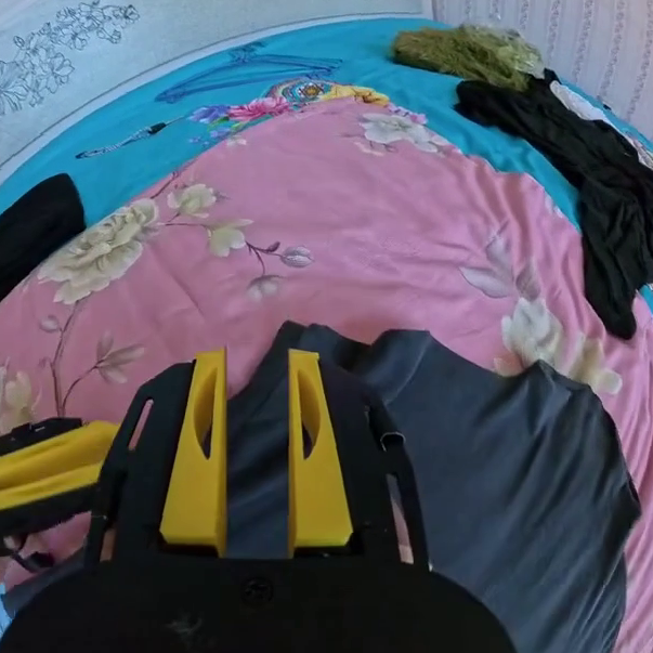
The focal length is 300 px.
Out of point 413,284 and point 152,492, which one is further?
point 413,284

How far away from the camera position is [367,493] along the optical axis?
0.067m

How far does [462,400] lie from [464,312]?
74 mm

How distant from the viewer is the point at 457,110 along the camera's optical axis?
0.439 metres

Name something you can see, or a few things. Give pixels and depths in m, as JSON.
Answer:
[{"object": "pink quilt", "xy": [343, 234], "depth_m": 0.275}, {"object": "gray shirt", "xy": [484, 461], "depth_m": 0.192}]

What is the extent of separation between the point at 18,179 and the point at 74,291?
49.3 cm

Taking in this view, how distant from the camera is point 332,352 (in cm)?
21.6

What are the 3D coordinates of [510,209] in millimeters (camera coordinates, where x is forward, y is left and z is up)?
(293, -204, 127)

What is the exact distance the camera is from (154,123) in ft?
1.459

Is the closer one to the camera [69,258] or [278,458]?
[278,458]

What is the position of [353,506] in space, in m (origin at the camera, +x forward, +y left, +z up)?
(0.063, -0.008, -0.041)

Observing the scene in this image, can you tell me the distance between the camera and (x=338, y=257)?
0.864ft

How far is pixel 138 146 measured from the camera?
40.8 cm

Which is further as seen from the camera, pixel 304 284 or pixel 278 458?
pixel 304 284

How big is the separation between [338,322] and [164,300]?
15.6cm

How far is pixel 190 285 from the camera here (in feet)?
0.834

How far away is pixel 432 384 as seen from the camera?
21.2 cm

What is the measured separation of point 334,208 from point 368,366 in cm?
16.8
